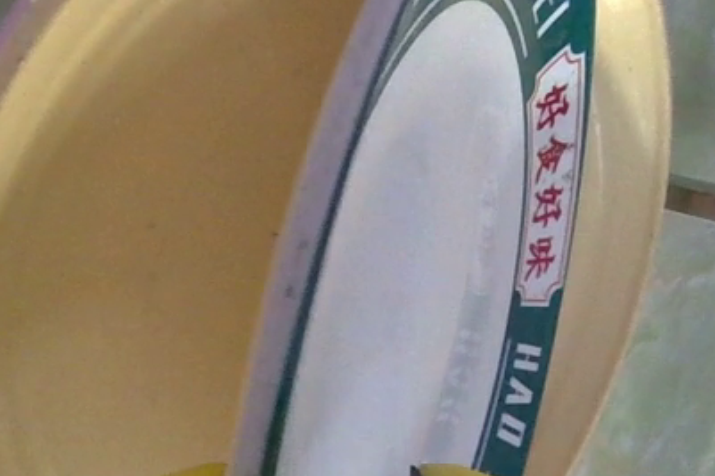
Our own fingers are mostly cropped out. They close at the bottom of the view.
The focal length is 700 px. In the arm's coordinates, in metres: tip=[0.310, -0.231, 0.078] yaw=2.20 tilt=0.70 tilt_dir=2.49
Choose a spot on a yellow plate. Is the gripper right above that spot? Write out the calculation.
Yellow plate: pixel (107, 202)
Spot straight below the gripper: (136, 303)
Offset right in the image ≈ -0.004 m
Offset up in the image ≈ 0.022 m
Image right, in the arm's axes = (cos(yaw), sin(yaw)) = (cos(2.20), sin(2.20)) = (-0.589, 0.808)
Image up, in the arm's axes = (-sin(yaw), cos(yaw)) = (-0.808, -0.589)
Move = offset right × image right + offset up × image up = -0.004 × (-0.589, 0.808) + 0.022 × (-0.808, -0.589) = (-0.015, -0.016) m
Goal = tip + move = (0.310, -0.231) + (-0.015, -0.016) = (0.295, -0.247) m
Length of the move = √((-0.015)² + (-0.016)²) = 0.022 m
Lined up (within 0.02 m)? 0.022 ≥ 0.02, so no
